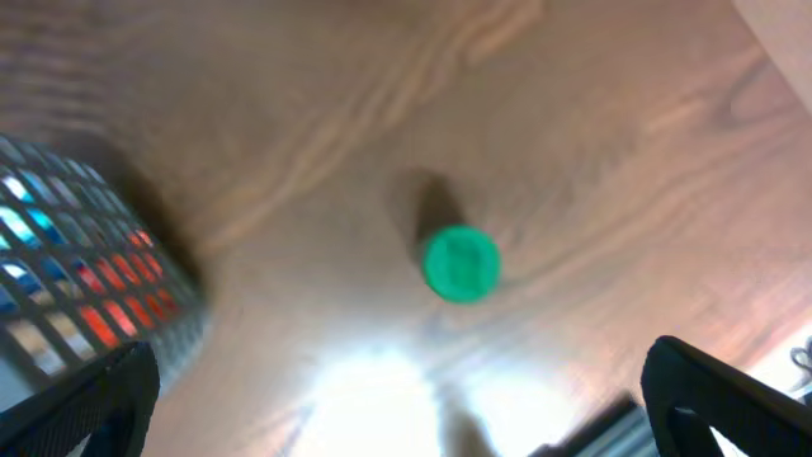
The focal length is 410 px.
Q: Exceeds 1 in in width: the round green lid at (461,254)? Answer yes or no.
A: yes
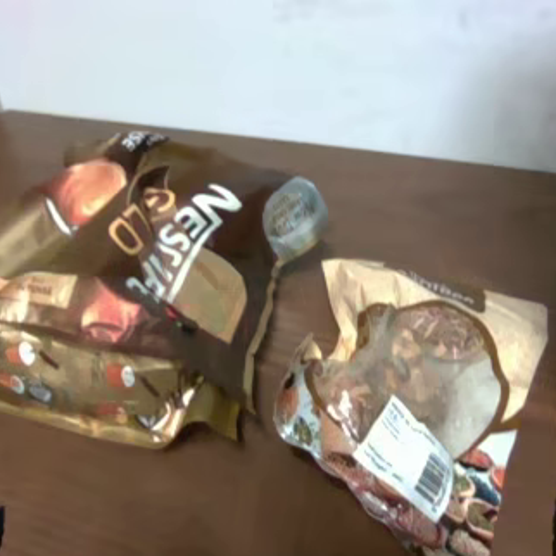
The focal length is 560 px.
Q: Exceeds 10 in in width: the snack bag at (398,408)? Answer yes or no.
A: no
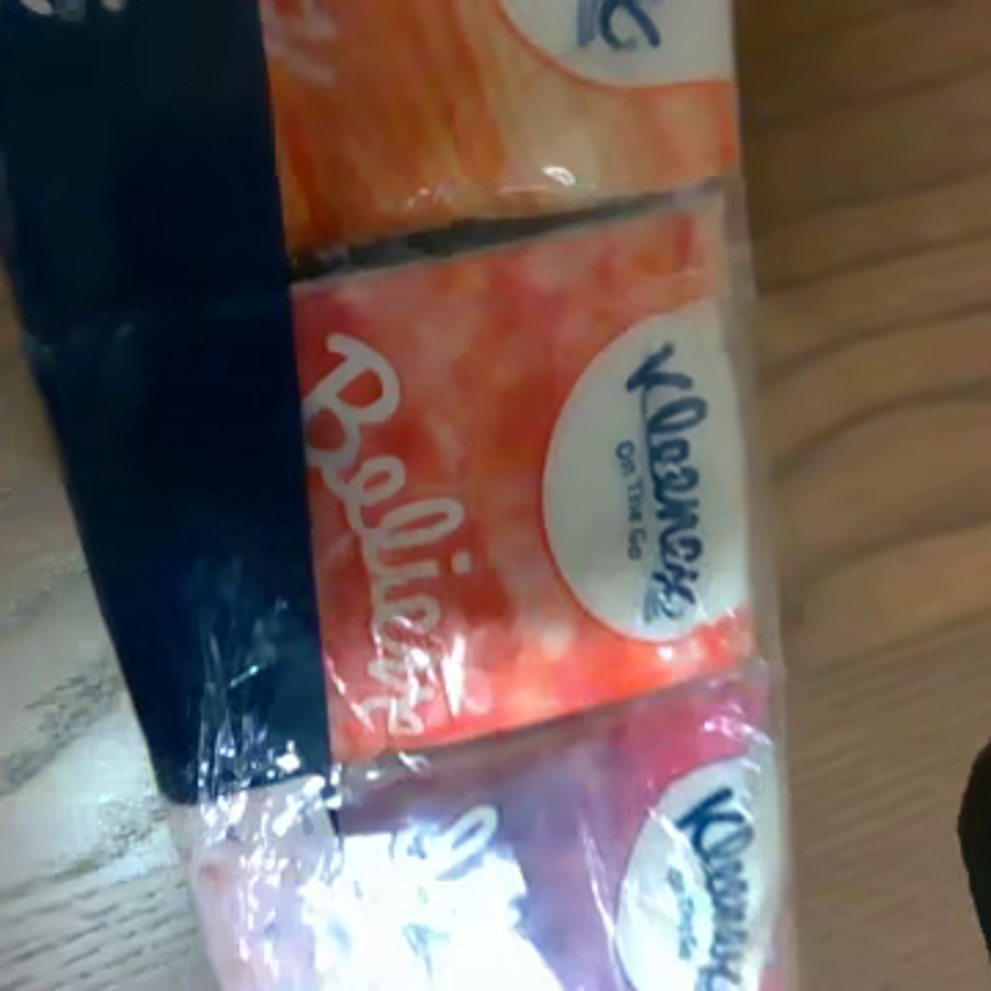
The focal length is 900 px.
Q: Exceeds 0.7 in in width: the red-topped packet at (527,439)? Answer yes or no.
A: yes
